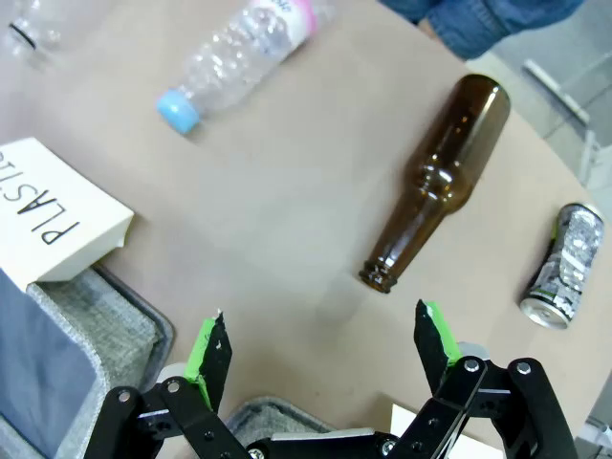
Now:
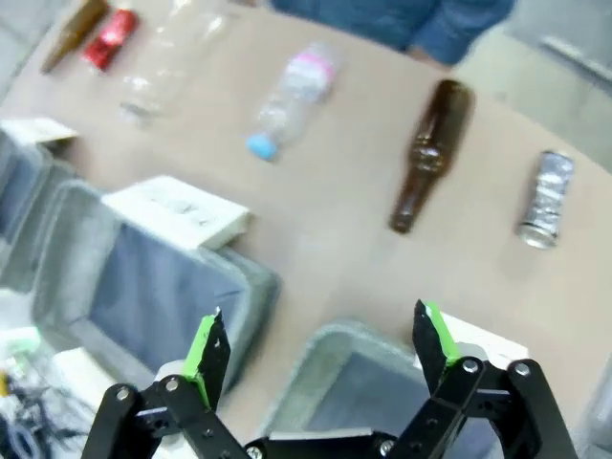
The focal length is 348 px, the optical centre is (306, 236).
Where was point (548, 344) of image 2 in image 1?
hidden
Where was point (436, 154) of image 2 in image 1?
[448, 178]
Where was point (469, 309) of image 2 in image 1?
hidden
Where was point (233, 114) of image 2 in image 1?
[148, 55]
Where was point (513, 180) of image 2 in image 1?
[526, 230]
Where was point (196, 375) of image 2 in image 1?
on the gripper
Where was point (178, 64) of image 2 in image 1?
out of view
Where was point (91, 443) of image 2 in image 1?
on the gripper
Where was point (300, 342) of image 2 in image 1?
hidden
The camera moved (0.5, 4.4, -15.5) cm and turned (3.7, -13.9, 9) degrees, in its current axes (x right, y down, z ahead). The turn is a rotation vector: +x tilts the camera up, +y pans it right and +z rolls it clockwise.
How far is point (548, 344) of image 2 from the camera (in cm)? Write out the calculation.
Same point in image 1: hidden, so can't triangulate
Estimated depth ~ 33.9 cm
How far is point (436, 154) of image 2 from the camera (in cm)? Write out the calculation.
Same point in image 1: (448, 178)
Lens distortion: too large to triangulate
Estimated depth ~ 35.2 cm
